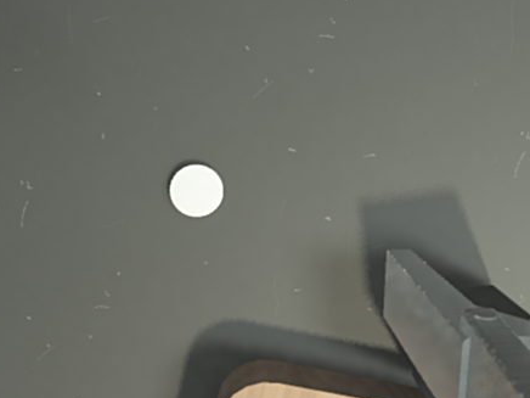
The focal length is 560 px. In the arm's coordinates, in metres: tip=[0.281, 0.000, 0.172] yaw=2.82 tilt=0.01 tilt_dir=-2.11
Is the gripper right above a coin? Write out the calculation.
Coin: pixel (196, 190)
Going straight down, the gripper lands at: (199, 200)
Error right in the image ≈ -0.002 m
Error up in the image ≈ 0.005 m
Image right, in the arm's axes = (cos(yaw), sin(yaw)) = (cos(2.82), sin(2.82)) = (-0.949, 0.316)
Image up, in the arm's axes = (-sin(yaw), cos(yaw)) = (-0.316, -0.949)
Move = error right × image right + error up × image up = -0.002 × (-0.949, 0.316) + 0.005 × (-0.316, -0.949) = (0.000, -0.005) m
New position = tip + move = (0.281, 0.000) + (0.000, -0.005) = (0.281, -0.005) m
Distance to move = √(0.000² + (-0.005)²) = 0.005 m
Lined up (within 0.02 m)? 0.005 < 0.02, so yes
